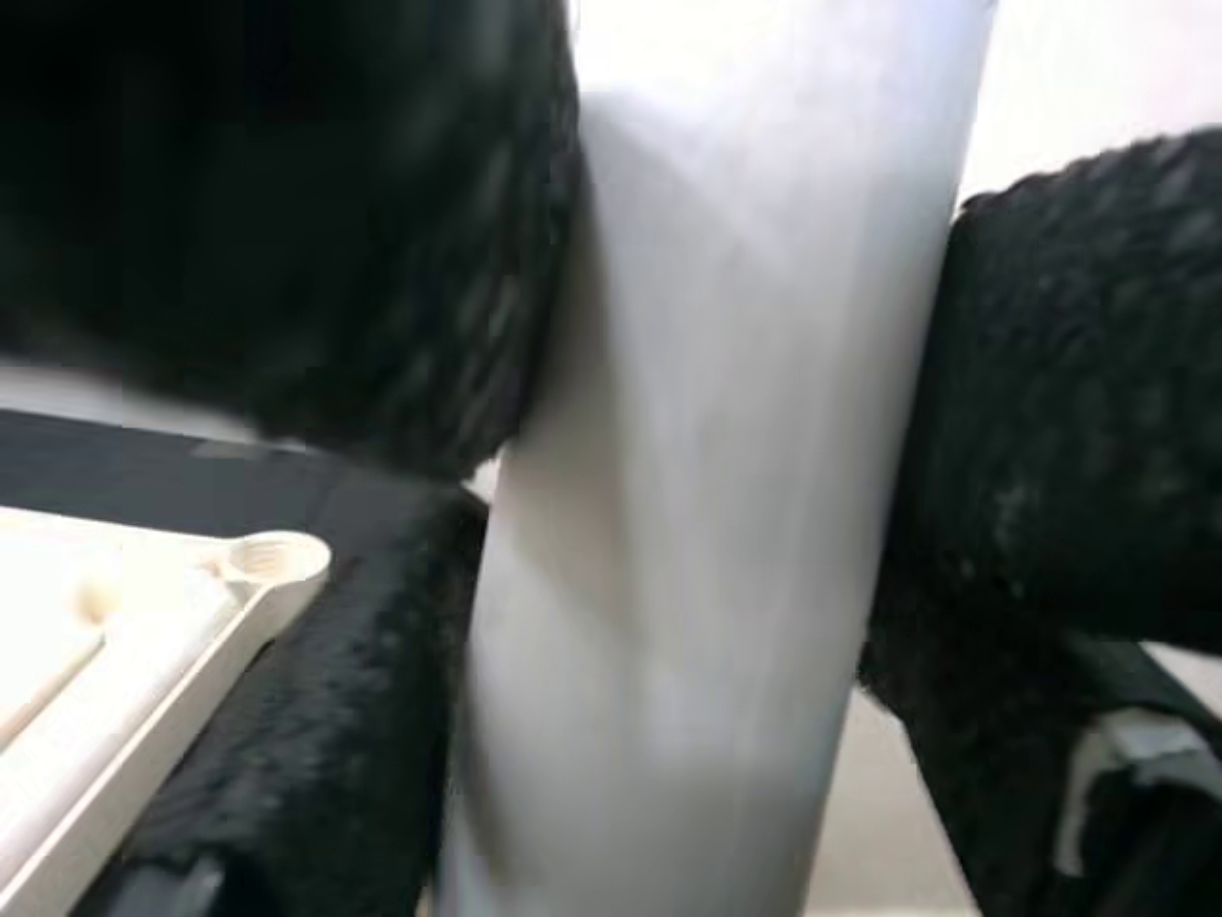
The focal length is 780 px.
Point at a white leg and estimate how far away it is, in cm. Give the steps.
Position in the image: (690, 516)
Endpoints: (532, 426), (888, 488)
Span in the image = sqrt((888 - 532)^2 + (488 - 426)^2) = 361 px
Actual span ≈ 2.9 cm
Depth = focal length * actual span / span in the image = 780 * 2.9 / 361 = 6.3 cm
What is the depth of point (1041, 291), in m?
0.050
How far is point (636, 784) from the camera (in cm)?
6.3
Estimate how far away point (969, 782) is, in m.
0.064
